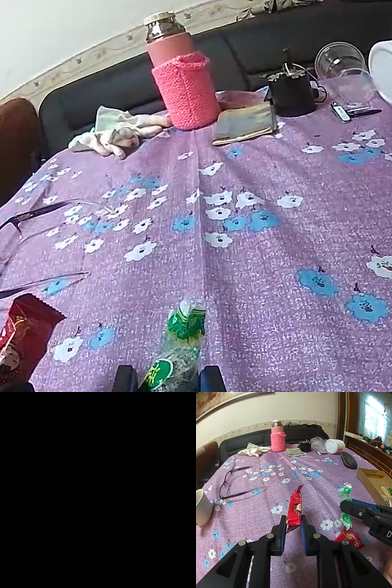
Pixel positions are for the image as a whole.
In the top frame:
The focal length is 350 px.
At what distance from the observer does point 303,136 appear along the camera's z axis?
1.273 ft

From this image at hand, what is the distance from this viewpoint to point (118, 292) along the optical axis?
254 millimetres

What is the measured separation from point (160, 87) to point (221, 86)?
916mm

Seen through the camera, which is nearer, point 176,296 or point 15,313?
point 15,313

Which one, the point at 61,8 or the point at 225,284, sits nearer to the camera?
the point at 225,284

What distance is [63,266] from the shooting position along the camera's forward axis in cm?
31.7

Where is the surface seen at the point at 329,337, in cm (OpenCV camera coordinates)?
(7.1, 6.9, 16.2)

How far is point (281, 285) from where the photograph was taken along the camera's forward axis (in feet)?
0.665

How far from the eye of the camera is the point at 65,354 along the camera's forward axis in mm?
215

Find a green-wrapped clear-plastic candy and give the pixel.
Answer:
[172, 375]

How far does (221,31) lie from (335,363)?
1494 mm

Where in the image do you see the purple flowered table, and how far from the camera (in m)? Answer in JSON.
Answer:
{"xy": [284, 290], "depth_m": 0.199}

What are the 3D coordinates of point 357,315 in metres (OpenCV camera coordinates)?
(0.089, 0.059, 0.168)

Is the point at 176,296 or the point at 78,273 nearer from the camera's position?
the point at 176,296

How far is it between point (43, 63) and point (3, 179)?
0.690 m

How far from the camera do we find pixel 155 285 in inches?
9.62

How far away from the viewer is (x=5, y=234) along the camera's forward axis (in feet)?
1.413

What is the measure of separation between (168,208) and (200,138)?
183 mm

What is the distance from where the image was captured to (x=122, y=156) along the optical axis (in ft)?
1.750
